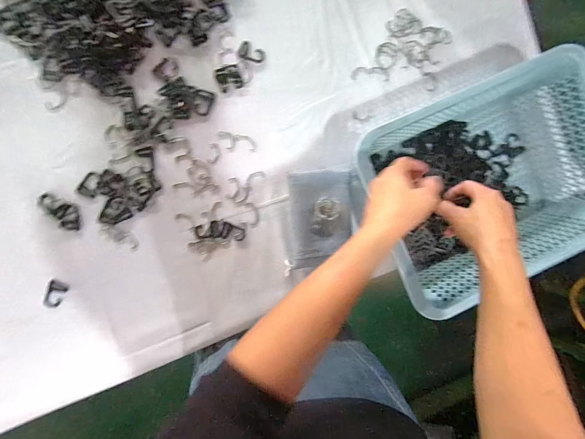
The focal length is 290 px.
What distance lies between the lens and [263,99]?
0.485m

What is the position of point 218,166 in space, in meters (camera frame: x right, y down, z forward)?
(-0.125, -0.090, 0.485)

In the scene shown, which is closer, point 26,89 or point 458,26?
point 26,89

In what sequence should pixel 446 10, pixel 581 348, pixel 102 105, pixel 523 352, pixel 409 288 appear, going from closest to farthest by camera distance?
pixel 523 352 → pixel 409 288 → pixel 102 105 → pixel 446 10 → pixel 581 348

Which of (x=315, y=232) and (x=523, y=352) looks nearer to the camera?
(x=523, y=352)

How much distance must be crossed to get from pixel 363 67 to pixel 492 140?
0.279 m

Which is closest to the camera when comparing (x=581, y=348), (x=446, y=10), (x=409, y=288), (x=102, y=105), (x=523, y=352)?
(x=523, y=352)

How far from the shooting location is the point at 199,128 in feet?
1.569

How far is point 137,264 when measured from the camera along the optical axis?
0.473m

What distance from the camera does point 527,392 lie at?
257mm

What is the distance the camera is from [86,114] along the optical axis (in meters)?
0.456

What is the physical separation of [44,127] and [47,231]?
0.162m

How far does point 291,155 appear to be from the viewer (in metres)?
0.495

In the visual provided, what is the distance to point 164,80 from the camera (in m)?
0.465

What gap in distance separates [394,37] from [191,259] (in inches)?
20.53

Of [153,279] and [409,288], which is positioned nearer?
[409,288]

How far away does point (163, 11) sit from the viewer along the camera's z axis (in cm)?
45.3

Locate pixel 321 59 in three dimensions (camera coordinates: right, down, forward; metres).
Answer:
(0.050, -0.274, 0.491)

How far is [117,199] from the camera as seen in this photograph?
46.6 cm

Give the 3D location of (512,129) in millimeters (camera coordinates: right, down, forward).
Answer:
(406, -167, 529)

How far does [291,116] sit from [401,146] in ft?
0.672

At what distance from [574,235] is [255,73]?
581mm

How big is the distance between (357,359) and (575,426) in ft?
0.902
